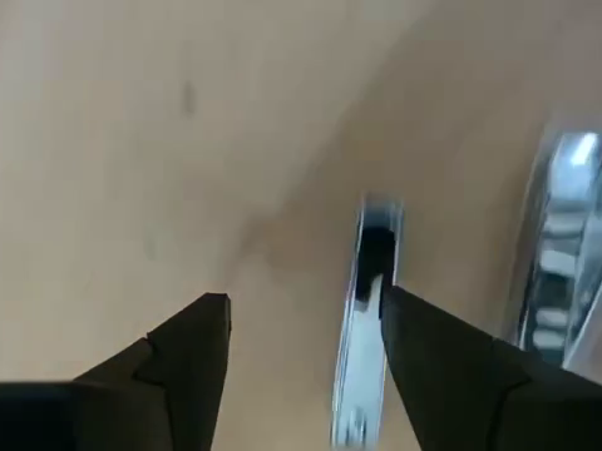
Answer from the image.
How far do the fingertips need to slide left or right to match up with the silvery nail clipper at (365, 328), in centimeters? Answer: 2.1 cm to the right
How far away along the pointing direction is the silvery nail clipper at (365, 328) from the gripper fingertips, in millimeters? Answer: 13 mm
